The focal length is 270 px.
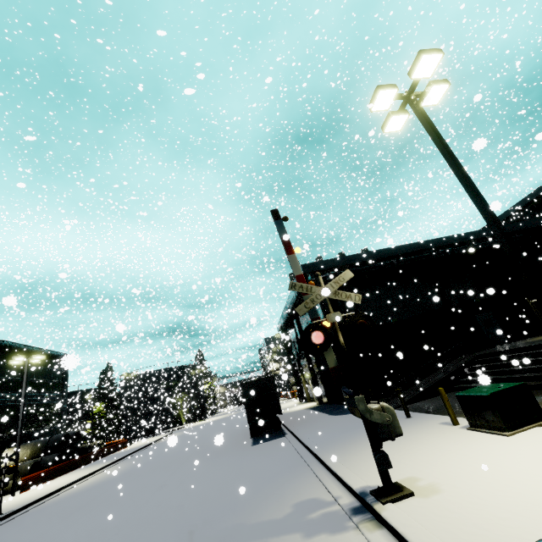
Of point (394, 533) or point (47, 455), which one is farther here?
point (47, 455)

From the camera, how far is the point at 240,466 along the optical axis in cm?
1247

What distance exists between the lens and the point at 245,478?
1048 cm

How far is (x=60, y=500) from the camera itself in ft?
50.0

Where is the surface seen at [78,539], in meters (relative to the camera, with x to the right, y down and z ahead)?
(-6.20, 8.62, 8.72)

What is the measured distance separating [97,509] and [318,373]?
63.6 feet

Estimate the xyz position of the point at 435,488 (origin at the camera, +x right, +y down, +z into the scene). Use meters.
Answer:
(3.34, 4.40, 5.49)

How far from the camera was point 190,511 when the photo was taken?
8578mm

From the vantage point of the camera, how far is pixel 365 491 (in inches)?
238

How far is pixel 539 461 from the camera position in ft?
17.9

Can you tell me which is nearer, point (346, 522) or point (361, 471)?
point (346, 522)

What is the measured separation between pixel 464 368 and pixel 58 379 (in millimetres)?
50208

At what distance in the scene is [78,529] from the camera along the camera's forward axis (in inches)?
378

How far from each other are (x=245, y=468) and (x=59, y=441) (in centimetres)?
2889

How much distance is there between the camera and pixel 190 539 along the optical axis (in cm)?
671

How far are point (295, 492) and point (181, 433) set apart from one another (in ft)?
131

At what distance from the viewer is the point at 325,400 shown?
25891mm

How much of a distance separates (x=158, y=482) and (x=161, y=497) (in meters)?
3.28

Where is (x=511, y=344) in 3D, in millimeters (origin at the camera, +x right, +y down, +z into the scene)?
(15905, 4853, 17953)

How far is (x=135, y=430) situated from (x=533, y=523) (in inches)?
2627

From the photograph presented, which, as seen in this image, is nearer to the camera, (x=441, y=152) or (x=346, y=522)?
(x=346, y=522)

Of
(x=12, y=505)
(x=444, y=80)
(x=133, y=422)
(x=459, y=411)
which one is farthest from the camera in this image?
(x=133, y=422)

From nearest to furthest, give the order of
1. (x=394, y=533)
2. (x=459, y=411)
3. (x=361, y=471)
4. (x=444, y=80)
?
(x=394, y=533) → (x=361, y=471) → (x=444, y=80) → (x=459, y=411)
